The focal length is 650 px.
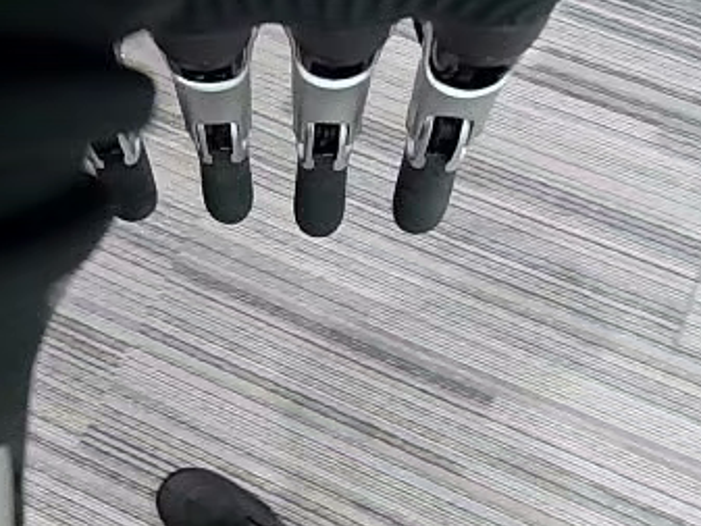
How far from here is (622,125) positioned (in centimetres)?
67.5

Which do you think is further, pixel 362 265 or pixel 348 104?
pixel 362 265

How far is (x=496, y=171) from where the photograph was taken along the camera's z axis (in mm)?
653

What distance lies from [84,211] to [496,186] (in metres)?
0.608

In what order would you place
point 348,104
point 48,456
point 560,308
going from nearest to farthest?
point 348,104
point 48,456
point 560,308

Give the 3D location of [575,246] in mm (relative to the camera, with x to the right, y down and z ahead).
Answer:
(199, -11, 631)

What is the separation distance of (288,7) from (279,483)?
508 mm

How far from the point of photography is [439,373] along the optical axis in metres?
0.582

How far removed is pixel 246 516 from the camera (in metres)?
0.508

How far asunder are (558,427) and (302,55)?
1.633 ft

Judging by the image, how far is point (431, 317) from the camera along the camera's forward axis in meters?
0.600

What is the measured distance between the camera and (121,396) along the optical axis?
0.559 metres

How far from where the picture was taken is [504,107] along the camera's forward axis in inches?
26.62

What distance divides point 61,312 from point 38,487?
160 millimetres

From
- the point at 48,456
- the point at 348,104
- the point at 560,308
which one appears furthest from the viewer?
the point at 560,308

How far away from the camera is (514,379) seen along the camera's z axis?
584 millimetres

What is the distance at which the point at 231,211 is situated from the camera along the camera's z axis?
0.198 m

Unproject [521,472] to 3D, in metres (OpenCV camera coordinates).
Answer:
(0.143, 0.177, 0.556)

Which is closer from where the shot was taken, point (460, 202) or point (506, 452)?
point (506, 452)

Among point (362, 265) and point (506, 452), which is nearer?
point (506, 452)

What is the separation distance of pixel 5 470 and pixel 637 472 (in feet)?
1.928

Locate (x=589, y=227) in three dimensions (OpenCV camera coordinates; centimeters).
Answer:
(21.2, -2.8, 63.8)

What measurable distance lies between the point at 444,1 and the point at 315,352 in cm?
51.0
